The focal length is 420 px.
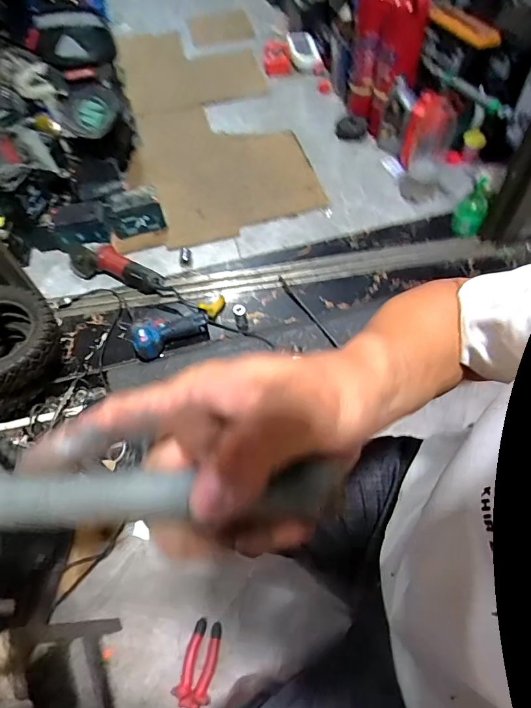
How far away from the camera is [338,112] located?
1.718 metres

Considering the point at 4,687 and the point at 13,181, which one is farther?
the point at 13,181

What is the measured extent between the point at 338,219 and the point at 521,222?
50.7cm

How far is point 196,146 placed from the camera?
5.323 ft

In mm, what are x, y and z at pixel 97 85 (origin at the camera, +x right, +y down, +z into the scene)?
(-508, -811, 1281)

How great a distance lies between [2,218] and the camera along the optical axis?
1192 millimetres

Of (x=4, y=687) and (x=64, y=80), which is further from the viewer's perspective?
(x=64, y=80)

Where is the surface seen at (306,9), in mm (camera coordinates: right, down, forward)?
(187, -1581, 1945)

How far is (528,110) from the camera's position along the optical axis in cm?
108.2

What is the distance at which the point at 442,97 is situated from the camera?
44.93 inches

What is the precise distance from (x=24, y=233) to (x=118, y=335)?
45.1 centimetres

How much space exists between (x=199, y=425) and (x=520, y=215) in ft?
4.096

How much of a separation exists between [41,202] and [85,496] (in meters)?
1.280

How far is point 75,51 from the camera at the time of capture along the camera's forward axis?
4.003 feet

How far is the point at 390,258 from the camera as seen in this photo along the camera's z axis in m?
1.190

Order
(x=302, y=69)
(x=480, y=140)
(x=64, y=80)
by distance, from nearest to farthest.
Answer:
(x=64, y=80)
(x=480, y=140)
(x=302, y=69)

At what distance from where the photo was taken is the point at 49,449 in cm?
19.6

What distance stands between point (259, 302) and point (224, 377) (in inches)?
37.86

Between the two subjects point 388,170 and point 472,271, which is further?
point 388,170

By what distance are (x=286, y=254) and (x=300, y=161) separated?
1.660 ft

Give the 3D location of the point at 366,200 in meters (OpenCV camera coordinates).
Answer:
(0.321, -0.491, 1.353)

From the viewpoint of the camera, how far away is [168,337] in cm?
106.1

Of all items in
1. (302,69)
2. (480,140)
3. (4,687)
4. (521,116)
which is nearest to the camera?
(4,687)
